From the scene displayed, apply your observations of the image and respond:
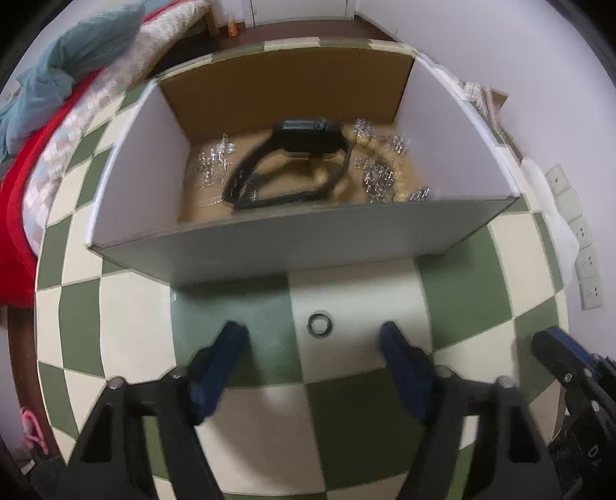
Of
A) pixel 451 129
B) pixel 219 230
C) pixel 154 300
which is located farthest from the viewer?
pixel 154 300

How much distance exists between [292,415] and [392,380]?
0.059 meters

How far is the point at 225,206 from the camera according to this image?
0.476 feet

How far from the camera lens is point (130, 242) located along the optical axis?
0.064 meters

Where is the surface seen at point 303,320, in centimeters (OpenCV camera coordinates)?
(-0.4, 3.2, 12.6)

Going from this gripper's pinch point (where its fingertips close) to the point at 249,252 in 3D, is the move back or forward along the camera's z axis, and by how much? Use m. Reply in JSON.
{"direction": "back", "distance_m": 0.039}

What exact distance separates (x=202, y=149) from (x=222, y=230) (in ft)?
0.439

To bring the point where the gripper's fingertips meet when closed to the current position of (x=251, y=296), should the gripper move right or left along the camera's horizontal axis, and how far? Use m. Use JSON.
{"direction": "left", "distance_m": 0.032}

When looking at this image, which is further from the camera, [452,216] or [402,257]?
[402,257]

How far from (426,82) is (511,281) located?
0.153m

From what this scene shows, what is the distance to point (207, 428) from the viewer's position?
106 millimetres

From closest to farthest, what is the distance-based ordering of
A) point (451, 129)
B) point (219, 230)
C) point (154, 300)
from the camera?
1. point (219, 230)
2. point (451, 129)
3. point (154, 300)

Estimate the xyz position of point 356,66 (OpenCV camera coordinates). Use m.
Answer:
(0.031, -0.129, 0.115)

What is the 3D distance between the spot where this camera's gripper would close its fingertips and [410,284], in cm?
6.3

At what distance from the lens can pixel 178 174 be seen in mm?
141

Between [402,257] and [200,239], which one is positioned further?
[402,257]

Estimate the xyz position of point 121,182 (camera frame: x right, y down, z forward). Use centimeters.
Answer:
(-8.9, -3.7, 8.1)

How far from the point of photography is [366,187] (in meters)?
0.148

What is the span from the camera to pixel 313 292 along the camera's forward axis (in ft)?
0.427

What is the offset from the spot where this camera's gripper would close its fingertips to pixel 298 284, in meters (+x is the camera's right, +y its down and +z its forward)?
(-0.006, -0.022, 0.001)

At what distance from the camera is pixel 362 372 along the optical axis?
0.384ft

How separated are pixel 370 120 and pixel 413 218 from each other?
131 millimetres

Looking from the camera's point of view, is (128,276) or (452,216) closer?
(452,216)

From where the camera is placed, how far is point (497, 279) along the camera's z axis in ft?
0.428

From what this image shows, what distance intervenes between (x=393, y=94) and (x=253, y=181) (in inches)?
4.91

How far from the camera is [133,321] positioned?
0.406 feet

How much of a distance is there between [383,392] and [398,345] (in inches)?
1.67
